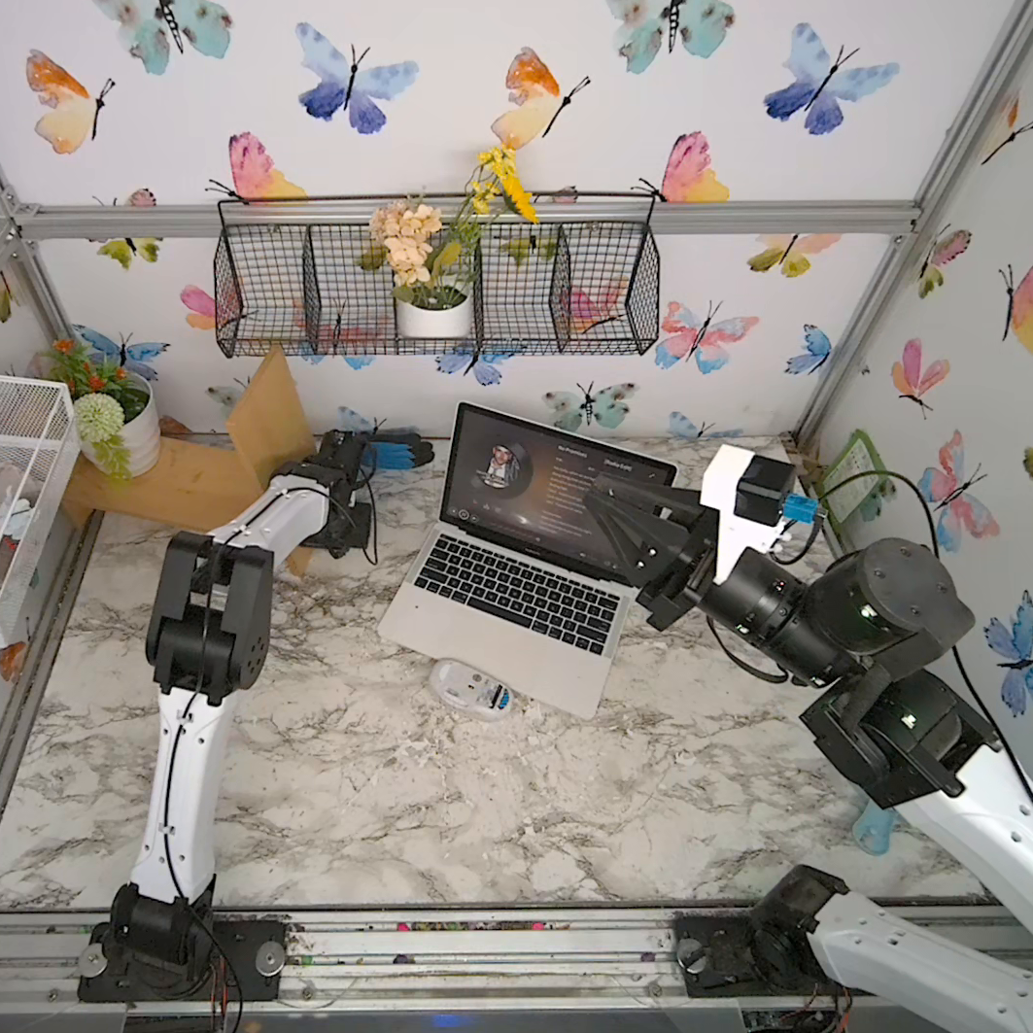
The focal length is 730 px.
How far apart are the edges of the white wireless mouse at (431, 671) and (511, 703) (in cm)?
10.8
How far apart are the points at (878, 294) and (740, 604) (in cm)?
77.8
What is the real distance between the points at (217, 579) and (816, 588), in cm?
48.2
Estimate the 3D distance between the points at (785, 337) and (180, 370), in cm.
94.0
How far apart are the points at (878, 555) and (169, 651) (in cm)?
53.8
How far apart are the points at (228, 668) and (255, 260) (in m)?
0.589
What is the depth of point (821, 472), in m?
1.222
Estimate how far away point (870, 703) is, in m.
0.448
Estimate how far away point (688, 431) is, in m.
1.246
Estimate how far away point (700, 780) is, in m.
0.877
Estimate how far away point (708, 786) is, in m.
0.872
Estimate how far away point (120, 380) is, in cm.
101.3
